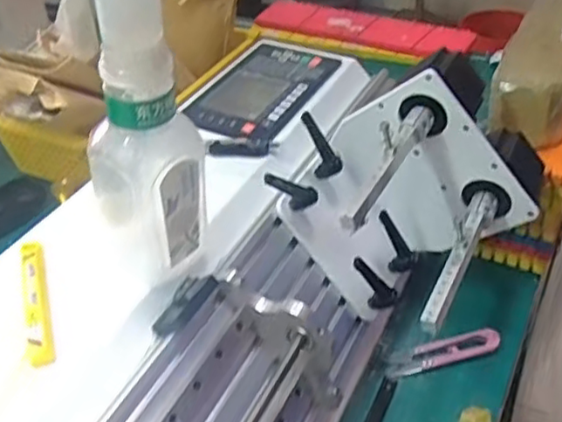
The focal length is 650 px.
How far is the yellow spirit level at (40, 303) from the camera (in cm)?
41.2
